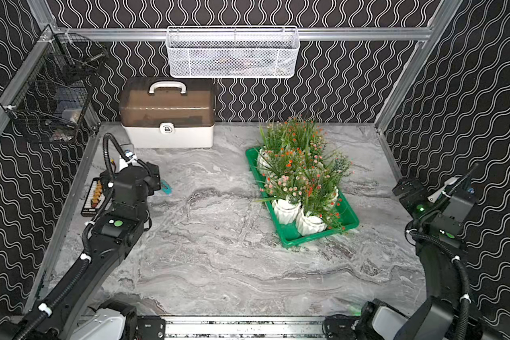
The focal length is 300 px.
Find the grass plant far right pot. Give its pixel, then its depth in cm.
(318, 210), 88.2 cm
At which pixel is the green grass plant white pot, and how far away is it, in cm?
(275, 140), 100.5 cm
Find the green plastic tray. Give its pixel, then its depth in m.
(345, 214), 0.904 m
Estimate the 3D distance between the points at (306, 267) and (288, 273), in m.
0.06
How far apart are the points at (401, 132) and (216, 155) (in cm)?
70.6
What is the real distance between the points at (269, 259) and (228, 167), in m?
0.36
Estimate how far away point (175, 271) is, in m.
0.86
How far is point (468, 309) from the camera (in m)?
0.43
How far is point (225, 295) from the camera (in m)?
0.82
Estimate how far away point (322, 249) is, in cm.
90.3
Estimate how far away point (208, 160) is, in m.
1.11
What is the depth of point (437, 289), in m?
0.48
